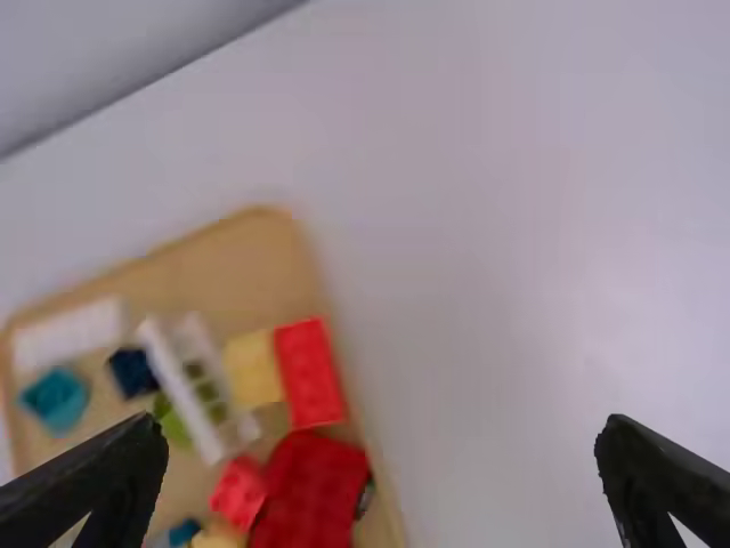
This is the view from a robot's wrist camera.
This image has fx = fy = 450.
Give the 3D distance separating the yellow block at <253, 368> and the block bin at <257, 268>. Estimated: 6.7 cm.
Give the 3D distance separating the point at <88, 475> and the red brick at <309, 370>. Estimated: 20.3 cm.
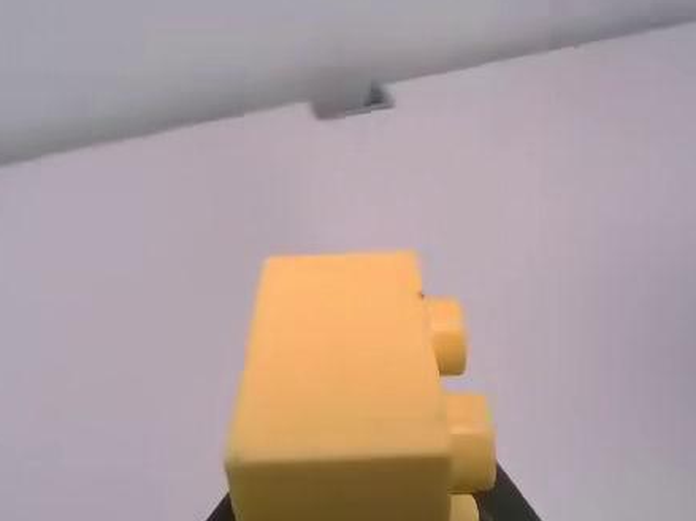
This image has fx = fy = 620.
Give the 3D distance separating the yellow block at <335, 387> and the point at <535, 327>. Estimated: 32.1 cm.
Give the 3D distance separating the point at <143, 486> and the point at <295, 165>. Estimated: 24.1 cm.
